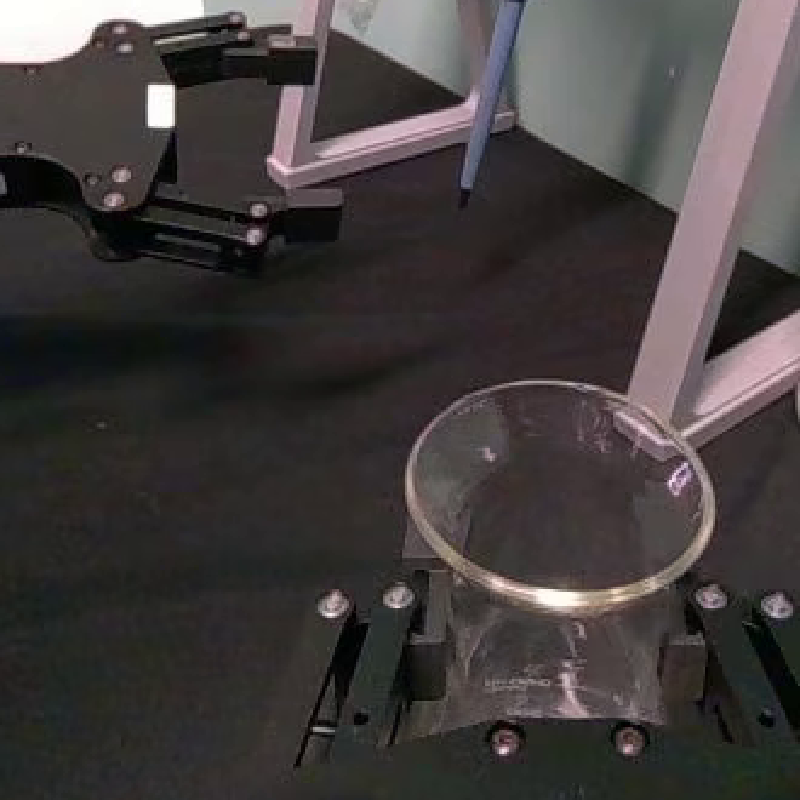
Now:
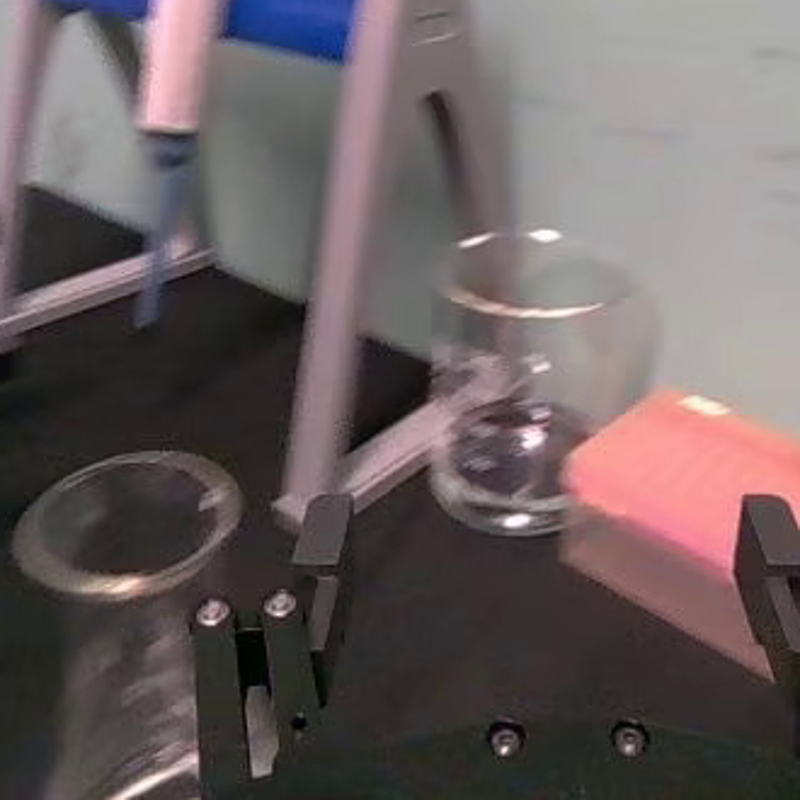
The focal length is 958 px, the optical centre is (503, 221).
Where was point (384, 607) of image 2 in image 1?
[748, 571]
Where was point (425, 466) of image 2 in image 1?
[790, 391]
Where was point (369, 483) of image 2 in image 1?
[722, 409]
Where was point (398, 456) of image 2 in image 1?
[764, 375]
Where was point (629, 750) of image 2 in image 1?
on the gripper
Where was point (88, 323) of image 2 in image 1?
[387, 179]
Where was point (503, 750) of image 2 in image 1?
on the gripper
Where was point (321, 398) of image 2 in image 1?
[685, 303]
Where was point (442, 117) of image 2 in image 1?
out of view
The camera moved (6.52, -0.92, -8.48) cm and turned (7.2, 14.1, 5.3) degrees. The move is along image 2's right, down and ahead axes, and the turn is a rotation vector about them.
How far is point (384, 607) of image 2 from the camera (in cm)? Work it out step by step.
Match in image 1: (748, 571)
Lens distortion: small
With the camera's turn undone = (748, 571) rotated by (-7.2, -14.1, -5.3) degrees = (551, 685)
Parallax in x = 551 - 384 = 167 px
Pixels from centre = 551 - 503 = 48 px
Depth = (focal length × move right - pixels from centre × move ahead) / parallax = (958 × 6.52 - 48 × (-8.48)) / 167 = (6246.16 - (-407.04)) / 167 = 6653.2 / 167 = 39.8 cm
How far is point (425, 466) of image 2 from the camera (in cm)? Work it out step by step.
Match in image 1: (790, 391)
Lens distortion: small
With the camera's turn undone = (790, 391) rotated by (-7.2, -14.1, -5.3) degrees = (570, 492)
Parallax in x = 570 - 425 = 145 px
Pixels from centre = 570 - 503 = 67 px
Depth = (focal length × move right - pixels from centre × move ahead) / parallax = (958 × 6.52 - 67 × (-8.48)) / 145 = (6246.16 - (-568.16)) / 145 = 6814.32 / 145 = 47.0 cm
